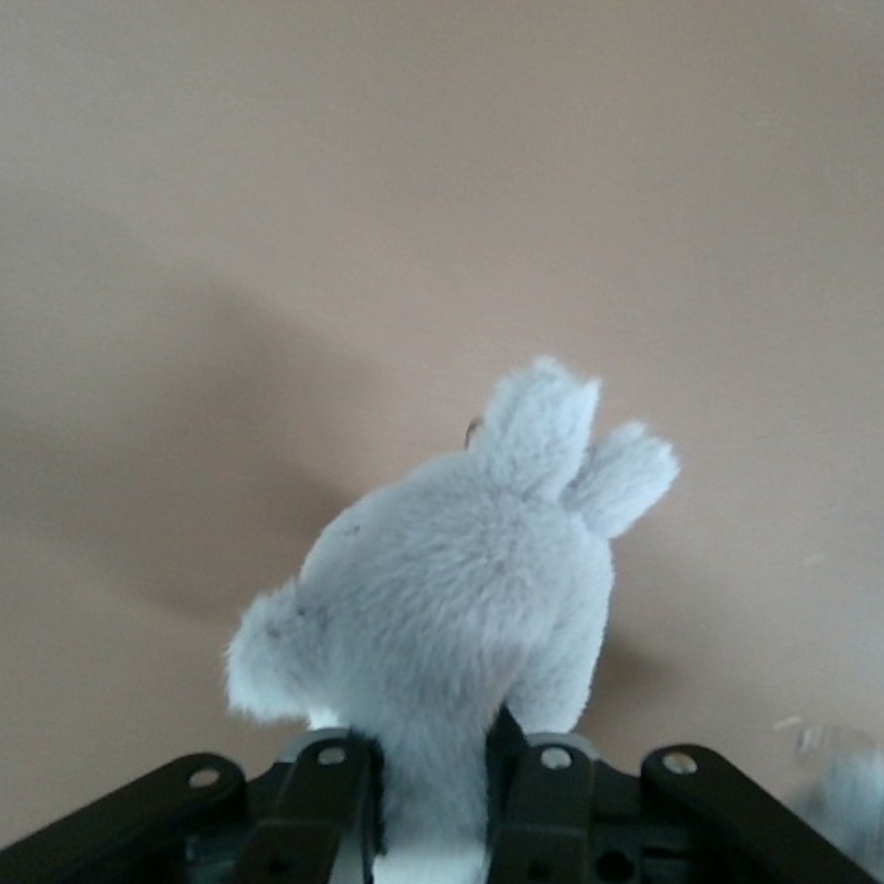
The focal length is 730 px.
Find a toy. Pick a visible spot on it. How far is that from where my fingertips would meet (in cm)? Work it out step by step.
Where the fingertips would meet: at (435, 730), depth ≈ 16.4 cm
Toy: at (447, 602), depth ≈ 12.8 cm
Forward = object depth − fingertip depth = 12.8 − 16.4 = -3.6 cm
Right of the fingertips ≈ 0.5 cm
Down from the fingertips ≈ -3.6 cm
Total distance = √(forward² + right² + down²) = √((-3.6)² + 0.5² + (-3.6)²) = 5.1 cm
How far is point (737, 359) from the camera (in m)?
0.314
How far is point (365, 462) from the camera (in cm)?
27.3
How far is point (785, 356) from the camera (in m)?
0.321
